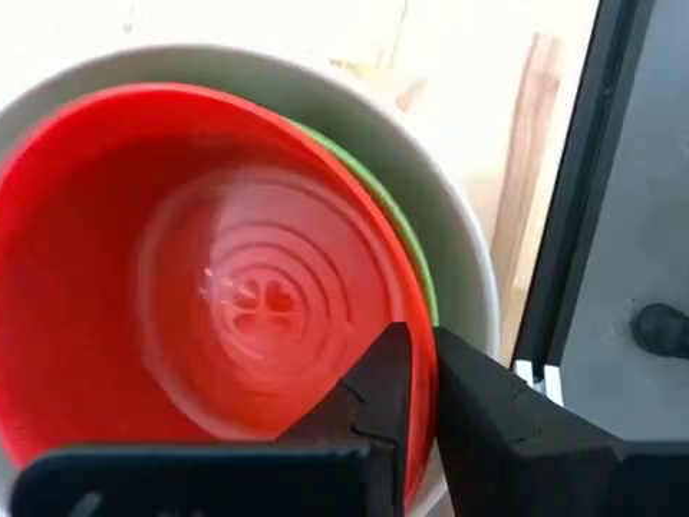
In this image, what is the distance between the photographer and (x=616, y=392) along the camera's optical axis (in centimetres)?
102.5

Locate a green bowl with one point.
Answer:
[405,236]

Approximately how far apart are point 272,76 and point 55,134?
53mm

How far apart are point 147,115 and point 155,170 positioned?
19 millimetres

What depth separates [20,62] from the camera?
0.619 ft

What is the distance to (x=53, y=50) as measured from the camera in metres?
0.187

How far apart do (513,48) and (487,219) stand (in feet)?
0.222

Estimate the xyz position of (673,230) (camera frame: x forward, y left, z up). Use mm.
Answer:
(975, -729, 62)

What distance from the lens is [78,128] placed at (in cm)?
11.5

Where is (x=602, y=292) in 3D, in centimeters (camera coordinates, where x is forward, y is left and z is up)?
(99.8, -57.6, -7.5)

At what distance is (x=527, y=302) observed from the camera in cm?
19.3

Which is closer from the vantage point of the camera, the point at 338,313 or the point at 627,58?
the point at 338,313

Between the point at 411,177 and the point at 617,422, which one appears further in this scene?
the point at 617,422

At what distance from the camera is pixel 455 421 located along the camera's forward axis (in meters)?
0.078

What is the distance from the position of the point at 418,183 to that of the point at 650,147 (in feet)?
3.522

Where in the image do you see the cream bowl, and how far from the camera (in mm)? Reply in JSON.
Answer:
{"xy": [464, 229], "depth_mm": 121}

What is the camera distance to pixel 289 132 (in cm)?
11.0

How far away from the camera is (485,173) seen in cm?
18.5
